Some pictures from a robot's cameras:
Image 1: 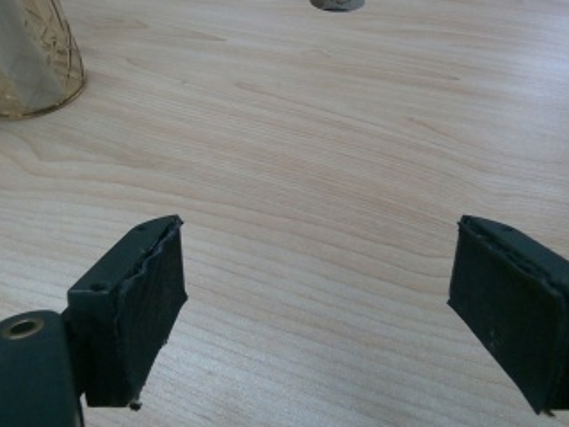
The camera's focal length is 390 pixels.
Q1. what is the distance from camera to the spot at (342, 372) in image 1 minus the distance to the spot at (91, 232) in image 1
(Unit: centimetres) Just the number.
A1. -4.2

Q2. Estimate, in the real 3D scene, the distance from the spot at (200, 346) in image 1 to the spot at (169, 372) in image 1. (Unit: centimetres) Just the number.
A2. 1.4

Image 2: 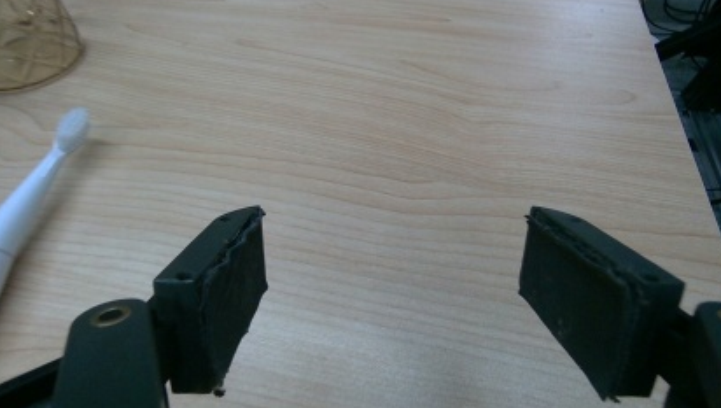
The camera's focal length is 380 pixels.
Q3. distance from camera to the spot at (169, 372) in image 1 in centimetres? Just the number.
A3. 14.1

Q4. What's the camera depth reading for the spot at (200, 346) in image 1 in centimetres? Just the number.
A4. 14.7

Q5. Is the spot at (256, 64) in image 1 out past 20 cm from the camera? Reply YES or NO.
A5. YES.

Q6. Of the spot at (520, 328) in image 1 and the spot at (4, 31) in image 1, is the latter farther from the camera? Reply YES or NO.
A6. YES.

